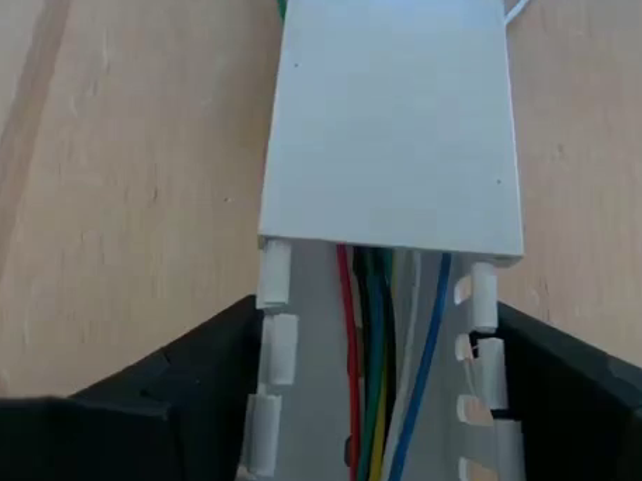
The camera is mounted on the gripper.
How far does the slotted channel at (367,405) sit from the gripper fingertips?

2.0 centimeters

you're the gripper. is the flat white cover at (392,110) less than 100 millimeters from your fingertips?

yes

